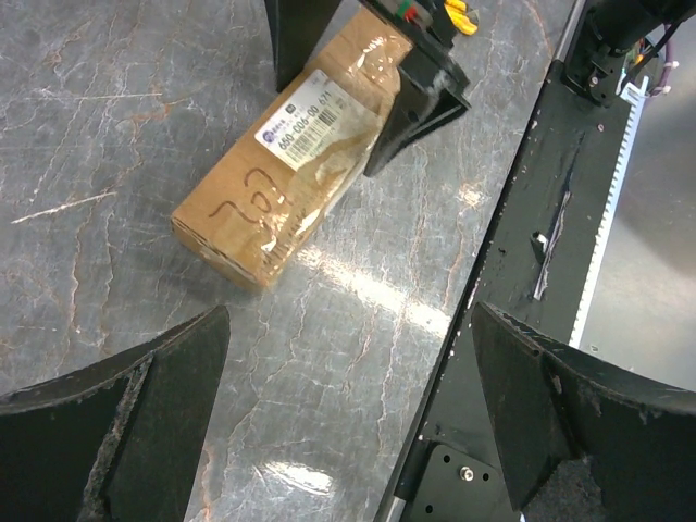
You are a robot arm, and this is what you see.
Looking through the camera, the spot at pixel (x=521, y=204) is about 16.9 inches away.
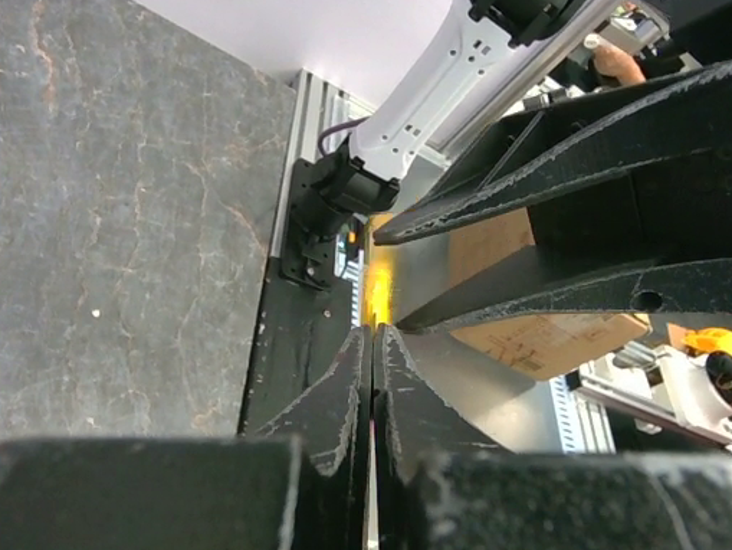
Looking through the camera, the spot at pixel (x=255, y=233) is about 26.3 inches away.
